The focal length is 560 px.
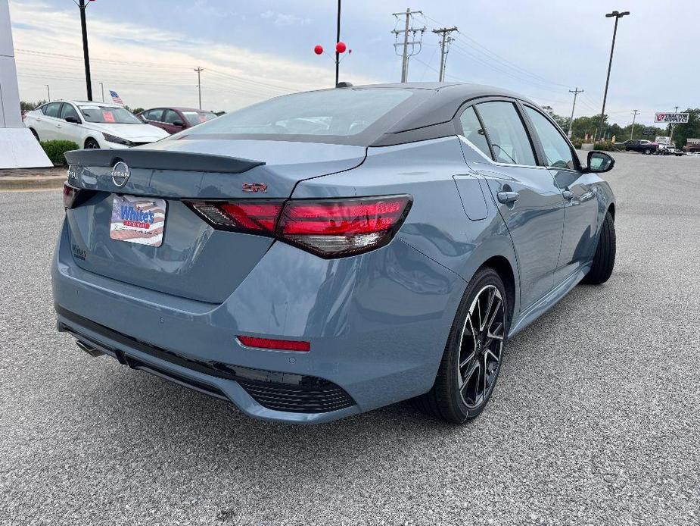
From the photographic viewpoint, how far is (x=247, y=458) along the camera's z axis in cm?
225

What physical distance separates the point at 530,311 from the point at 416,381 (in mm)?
1289

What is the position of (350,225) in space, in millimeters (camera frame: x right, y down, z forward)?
(2, -121, 1808)

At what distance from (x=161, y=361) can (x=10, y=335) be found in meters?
1.92

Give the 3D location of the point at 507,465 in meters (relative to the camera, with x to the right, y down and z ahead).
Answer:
(0.63, 0.81, 2.24)

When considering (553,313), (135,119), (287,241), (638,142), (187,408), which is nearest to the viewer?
(287,241)

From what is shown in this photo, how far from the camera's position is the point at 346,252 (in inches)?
71.0

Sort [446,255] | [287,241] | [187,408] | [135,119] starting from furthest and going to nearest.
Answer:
[135,119] → [187,408] → [446,255] → [287,241]

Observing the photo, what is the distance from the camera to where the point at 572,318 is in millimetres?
4102

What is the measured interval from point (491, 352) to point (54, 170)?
12057 mm

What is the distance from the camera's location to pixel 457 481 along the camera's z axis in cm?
213

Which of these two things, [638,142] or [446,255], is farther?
[638,142]

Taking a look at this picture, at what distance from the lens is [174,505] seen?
1961mm

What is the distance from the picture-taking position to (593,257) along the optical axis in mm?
4664

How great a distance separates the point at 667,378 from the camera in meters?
3.10

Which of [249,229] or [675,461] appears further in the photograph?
[675,461]

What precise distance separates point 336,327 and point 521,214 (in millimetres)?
1356

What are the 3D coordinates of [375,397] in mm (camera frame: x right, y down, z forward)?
(94, 489, 2035)

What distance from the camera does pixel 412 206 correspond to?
2.00 m

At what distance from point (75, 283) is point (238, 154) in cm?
92

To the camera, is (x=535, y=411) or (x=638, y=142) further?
(x=638, y=142)

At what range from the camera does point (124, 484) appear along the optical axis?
206cm

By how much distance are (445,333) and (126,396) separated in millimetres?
1595
